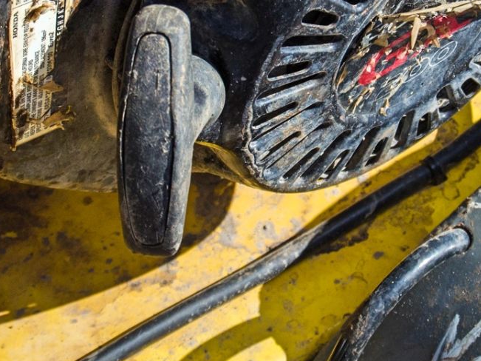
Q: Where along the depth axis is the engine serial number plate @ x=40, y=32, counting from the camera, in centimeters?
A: 85.9 cm.
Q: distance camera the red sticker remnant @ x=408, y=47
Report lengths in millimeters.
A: 922 mm.
